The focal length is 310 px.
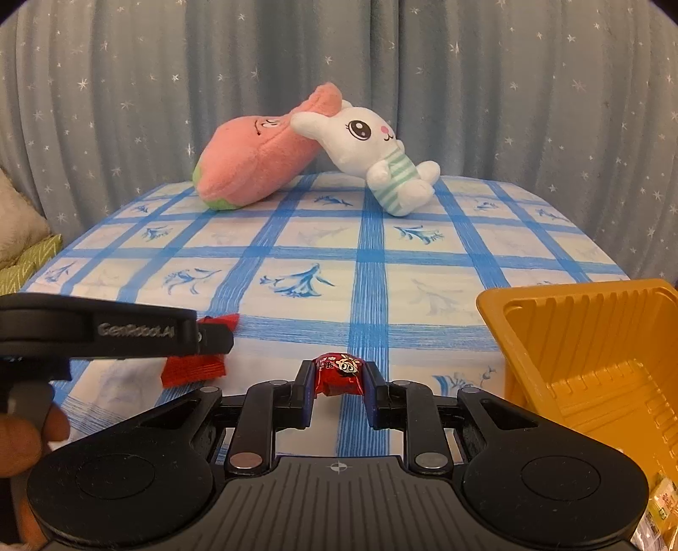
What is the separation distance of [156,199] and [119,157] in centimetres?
29.2

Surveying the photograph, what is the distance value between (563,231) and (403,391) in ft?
1.372

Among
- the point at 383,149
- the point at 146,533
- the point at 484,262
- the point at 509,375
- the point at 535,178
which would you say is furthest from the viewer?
the point at 535,178

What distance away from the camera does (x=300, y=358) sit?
0.205 meters

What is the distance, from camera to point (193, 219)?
0.409 meters

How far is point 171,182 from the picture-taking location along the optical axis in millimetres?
642

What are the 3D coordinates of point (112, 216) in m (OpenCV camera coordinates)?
(-0.409, -0.139, 0.458)

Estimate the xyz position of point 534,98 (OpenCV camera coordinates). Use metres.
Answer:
(0.413, -0.409, 0.477)

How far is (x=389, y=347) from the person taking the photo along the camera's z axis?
21.0 centimetres

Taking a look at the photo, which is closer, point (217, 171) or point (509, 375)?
point (509, 375)

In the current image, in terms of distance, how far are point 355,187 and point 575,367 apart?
410 mm

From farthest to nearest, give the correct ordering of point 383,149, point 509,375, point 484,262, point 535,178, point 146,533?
point 535,178 → point 383,149 → point 484,262 → point 509,375 → point 146,533

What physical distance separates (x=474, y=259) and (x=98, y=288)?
15.84 inches

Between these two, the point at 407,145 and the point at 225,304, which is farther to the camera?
the point at 407,145

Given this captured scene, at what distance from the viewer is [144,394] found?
0.580 ft

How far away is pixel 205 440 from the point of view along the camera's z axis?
0.227ft

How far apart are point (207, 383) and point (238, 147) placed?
0.298 metres

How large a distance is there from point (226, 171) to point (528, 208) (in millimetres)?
445

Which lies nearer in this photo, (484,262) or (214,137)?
(484,262)

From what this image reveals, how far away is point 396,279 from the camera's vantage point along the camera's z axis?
0.273m

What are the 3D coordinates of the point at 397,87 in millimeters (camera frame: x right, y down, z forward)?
(111, -385, 498)

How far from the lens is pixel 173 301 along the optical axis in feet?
0.831

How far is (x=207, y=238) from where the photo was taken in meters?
0.352
